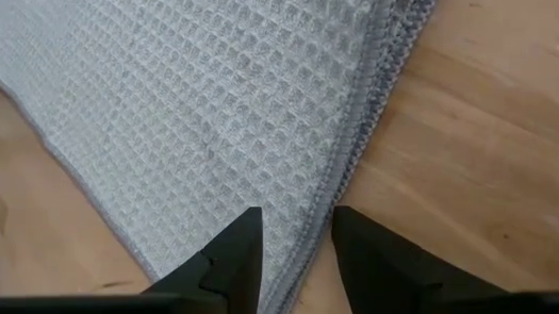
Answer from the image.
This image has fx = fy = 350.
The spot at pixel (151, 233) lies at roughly 6.2 inches from the camera.
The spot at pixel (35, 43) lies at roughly 9.1 inches from the camera.
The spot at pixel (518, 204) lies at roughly 3.1 inches from the camera.
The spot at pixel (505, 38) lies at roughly 3.2 inches from the camera.
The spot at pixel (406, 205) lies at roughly 3.6 inches from the camera.
